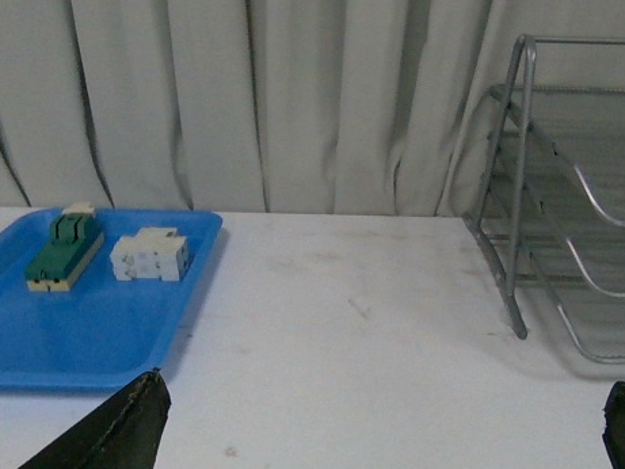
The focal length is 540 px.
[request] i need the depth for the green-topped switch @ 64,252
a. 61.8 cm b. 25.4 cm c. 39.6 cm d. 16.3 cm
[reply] a
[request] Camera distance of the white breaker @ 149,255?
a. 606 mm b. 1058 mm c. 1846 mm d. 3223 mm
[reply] a
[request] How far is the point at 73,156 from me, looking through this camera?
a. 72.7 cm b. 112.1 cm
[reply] a
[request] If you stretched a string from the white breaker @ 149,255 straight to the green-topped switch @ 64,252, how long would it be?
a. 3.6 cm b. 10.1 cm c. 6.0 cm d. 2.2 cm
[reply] b
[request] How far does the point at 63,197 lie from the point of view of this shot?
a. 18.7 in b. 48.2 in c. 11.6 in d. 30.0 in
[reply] d
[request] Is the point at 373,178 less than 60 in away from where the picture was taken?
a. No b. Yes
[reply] b
